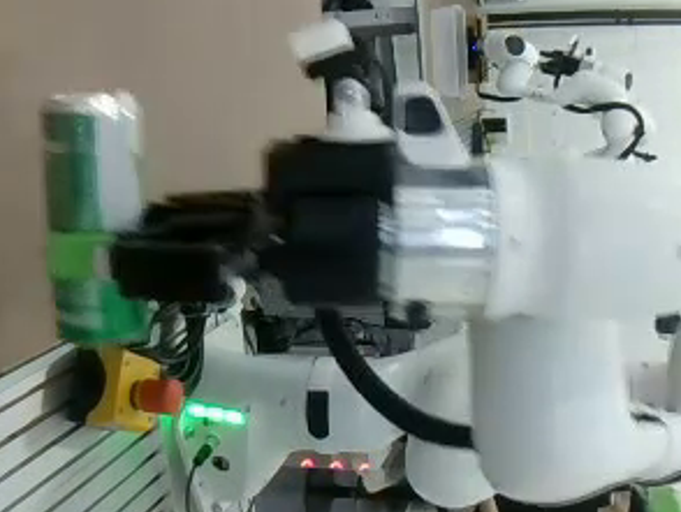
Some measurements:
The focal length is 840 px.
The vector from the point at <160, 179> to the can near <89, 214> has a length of three hundred twelve millimetres.
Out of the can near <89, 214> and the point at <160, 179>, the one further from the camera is the point at <160, 179>.
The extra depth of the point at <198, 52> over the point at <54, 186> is three hundred sixty-three millimetres.
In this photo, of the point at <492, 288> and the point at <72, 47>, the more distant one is the point at <72, 47>.
